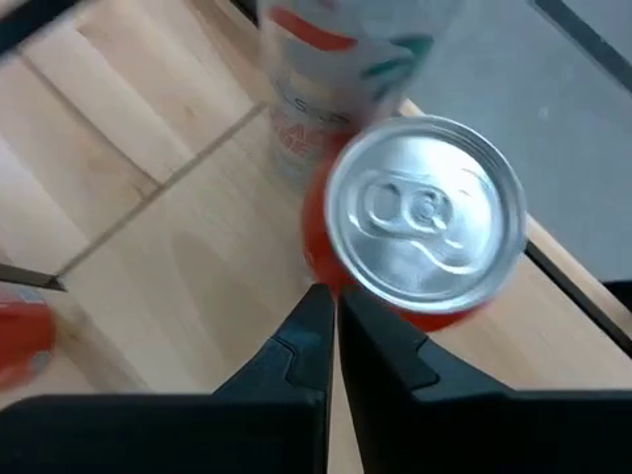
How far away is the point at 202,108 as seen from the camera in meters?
0.292

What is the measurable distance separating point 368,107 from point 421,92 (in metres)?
1.168

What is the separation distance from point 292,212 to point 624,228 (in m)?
1.271

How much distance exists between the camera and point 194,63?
29.7 cm

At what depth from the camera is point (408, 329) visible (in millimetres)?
79

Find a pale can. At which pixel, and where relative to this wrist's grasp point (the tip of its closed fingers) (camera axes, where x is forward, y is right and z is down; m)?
(339, 66), offset (0.005, -0.001, -0.064)

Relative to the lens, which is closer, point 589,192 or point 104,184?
point 104,184

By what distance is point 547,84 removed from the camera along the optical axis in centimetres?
124.9

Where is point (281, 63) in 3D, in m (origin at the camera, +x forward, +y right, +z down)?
(0.129, -0.011, -0.053)

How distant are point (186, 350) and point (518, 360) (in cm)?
17.6

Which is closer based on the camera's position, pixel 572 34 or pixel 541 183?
pixel 541 183

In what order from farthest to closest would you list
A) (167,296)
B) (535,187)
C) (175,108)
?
1. (535,187)
2. (175,108)
3. (167,296)

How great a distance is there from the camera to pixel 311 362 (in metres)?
0.066

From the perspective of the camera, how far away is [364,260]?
0.124 metres

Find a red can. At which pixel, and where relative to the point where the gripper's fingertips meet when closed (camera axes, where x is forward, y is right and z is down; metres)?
(424, 224), offset (0.017, 0.025, -0.021)

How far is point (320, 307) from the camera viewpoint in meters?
0.089

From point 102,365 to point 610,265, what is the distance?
1.278 m

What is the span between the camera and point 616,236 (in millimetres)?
1171

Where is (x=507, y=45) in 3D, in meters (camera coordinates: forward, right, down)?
(1.264, 0.564, -0.565)
